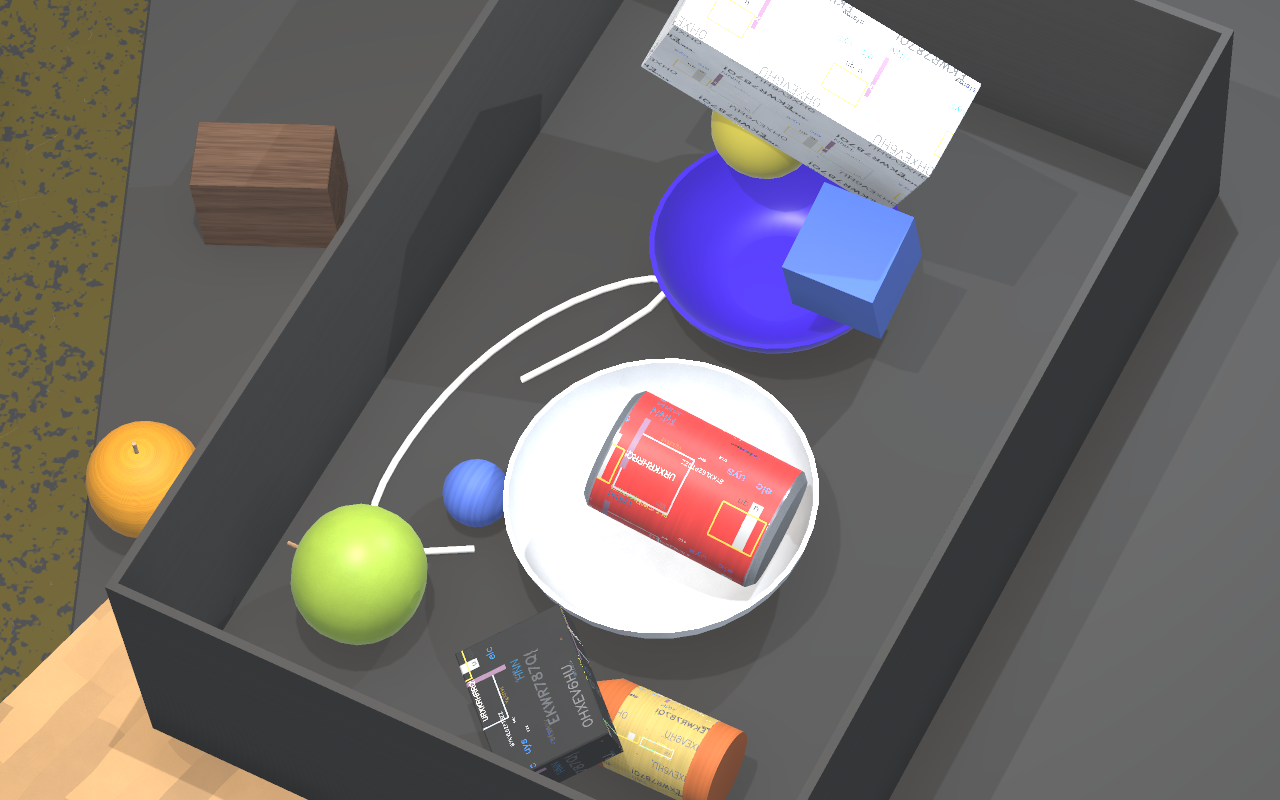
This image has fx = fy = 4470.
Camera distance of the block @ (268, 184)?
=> approx. 268 cm
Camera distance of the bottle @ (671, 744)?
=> approx. 249 cm
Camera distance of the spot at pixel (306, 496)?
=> approx. 264 cm
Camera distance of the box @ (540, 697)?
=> approx. 249 cm
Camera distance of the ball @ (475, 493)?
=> approx. 259 cm
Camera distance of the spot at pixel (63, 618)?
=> approx. 343 cm
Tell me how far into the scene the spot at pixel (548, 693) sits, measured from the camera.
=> approx. 248 cm
